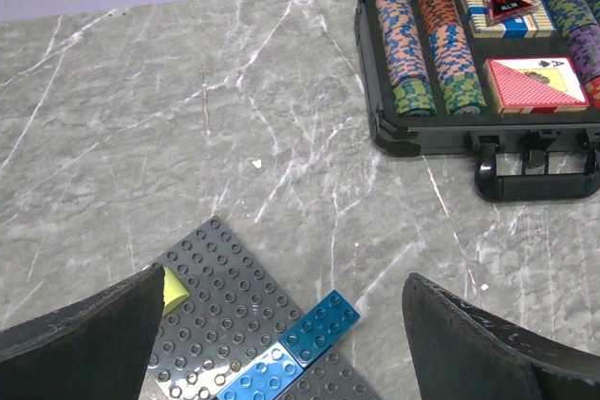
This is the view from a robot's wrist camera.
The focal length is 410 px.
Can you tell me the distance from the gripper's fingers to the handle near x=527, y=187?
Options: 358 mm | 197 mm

358 mm

